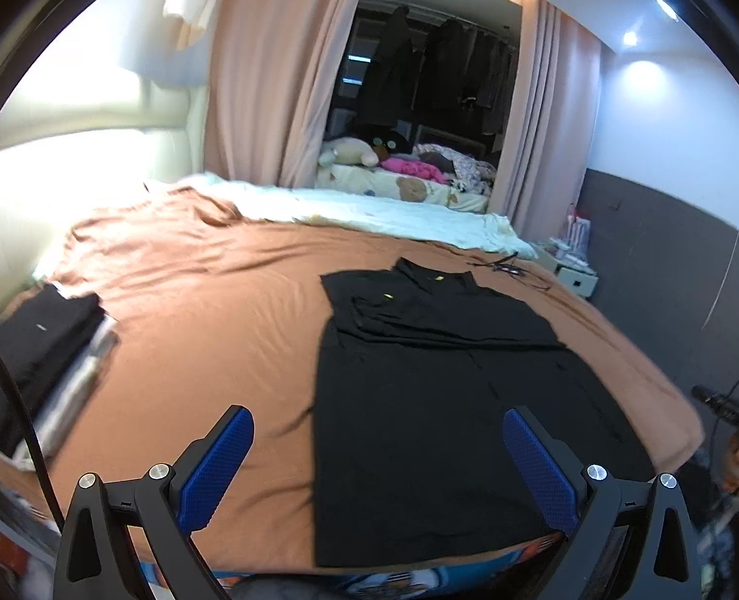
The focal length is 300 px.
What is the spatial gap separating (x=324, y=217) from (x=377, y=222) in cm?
20.5

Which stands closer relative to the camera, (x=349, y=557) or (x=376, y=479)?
(x=349, y=557)

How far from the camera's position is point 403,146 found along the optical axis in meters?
2.061

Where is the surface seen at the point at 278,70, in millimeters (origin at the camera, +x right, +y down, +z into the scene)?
(-498, -1261, 1248)

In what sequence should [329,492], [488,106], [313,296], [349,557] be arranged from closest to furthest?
1. [349,557]
2. [329,492]
3. [313,296]
4. [488,106]

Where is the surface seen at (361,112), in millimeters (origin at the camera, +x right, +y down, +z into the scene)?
(-60, -1274, 1773)

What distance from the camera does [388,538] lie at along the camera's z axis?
21.8cm

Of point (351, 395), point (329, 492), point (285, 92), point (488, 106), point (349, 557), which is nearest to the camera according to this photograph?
point (349, 557)

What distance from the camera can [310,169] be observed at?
1587 millimetres

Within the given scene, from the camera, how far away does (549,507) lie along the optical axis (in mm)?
60

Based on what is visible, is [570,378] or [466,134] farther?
[466,134]

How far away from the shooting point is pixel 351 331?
514 mm

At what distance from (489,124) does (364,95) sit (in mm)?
928

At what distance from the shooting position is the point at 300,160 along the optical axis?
4.959 feet

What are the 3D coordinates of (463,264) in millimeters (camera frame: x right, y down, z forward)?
(323, -123, 1005)

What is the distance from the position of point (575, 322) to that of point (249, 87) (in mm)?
1867

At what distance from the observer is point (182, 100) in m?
1.111

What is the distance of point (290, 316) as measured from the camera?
55.2cm

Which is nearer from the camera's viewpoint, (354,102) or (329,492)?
(329,492)

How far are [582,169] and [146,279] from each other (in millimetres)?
2408

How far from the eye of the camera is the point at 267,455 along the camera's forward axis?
0.934ft

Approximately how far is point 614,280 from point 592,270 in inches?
7.57

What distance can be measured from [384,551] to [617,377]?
67.1 cm
